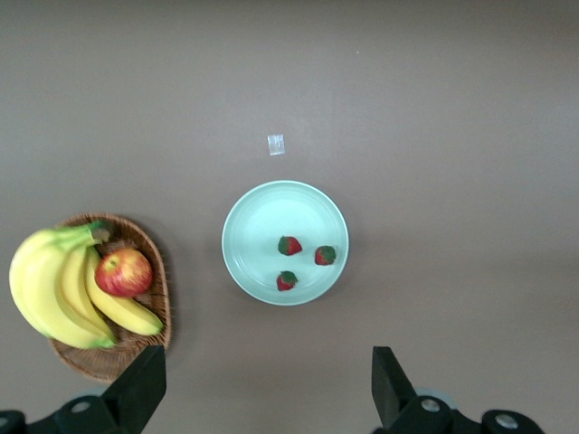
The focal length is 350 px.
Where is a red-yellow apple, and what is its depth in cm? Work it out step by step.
Pixel: (125, 271)
Opposite edges: (124, 248), (124, 297)
Apparent size = 297 - 248 = 49 px
True size: about 7.3 cm
Distance = focal length * true size / apparent size = 350 * 7.3 / 49 = 52.1 cm
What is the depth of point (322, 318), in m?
0.587
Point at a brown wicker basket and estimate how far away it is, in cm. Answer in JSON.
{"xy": [156, 262], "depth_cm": 54.8}
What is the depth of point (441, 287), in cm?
57.9
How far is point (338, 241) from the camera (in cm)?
55.7
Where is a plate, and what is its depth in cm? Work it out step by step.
Pixel: (262, 212)
Opposite edges: (222, 243), (348, 243)
Apparent size = 348 - 222 = 126 px
True size: about 19.8 cm
Distance = focal length * true size / apparent size = 350 * 19.8 / 126 = 55.0 cm
